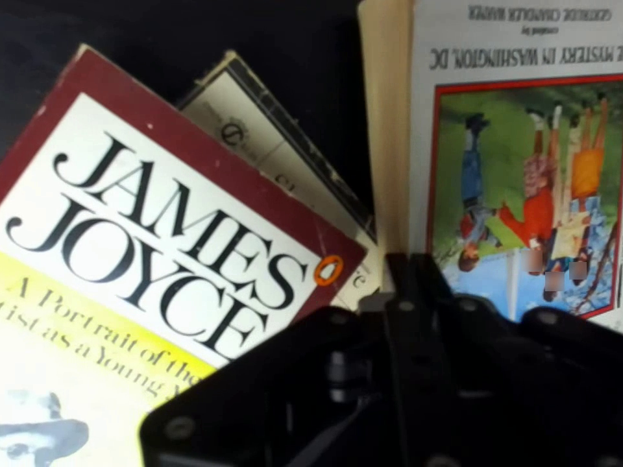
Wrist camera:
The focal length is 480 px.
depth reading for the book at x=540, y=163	16.6 cm.
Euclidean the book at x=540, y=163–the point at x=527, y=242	2.9 cm.
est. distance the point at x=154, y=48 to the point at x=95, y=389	10.9 cm.
